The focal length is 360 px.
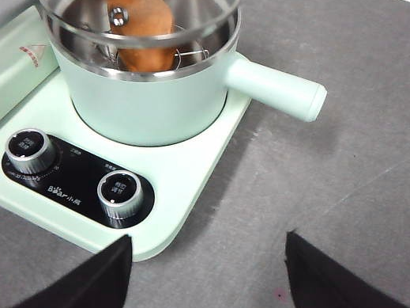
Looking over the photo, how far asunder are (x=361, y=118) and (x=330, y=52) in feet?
0.404

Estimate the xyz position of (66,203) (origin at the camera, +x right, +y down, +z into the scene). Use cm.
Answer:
(-10.9, 3.9, 28.3)

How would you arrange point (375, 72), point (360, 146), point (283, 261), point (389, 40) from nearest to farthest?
1. point (283, 261)
2. point (360, 146)
3. point (375, 72)
4. point (389, 40)

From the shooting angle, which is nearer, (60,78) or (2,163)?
(2,163)

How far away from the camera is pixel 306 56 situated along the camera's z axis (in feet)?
1.632

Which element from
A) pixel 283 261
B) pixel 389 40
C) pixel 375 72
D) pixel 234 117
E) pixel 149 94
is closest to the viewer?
pixel 149 94

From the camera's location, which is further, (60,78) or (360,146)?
(360,146)

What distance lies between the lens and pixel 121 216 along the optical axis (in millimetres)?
275

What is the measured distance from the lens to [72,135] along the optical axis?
322 mm

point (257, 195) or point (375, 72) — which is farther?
point (375, 72)

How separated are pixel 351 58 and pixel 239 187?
27.3cm

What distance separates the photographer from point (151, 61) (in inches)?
10.87

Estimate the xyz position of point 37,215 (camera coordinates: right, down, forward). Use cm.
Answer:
(-12.9, 4.8, 27.6)

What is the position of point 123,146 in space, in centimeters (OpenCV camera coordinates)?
(-7.3, -0.6, 31.9)

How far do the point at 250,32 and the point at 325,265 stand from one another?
1.547 ft

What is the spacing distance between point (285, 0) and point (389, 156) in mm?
310

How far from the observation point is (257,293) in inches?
12.18

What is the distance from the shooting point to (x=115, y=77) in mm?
253

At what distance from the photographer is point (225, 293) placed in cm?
30.8

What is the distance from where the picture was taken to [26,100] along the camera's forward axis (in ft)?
1.117

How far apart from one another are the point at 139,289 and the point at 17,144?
15.5cm

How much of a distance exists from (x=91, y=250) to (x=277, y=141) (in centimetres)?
23.4

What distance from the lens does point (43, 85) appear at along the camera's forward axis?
1.156 ft
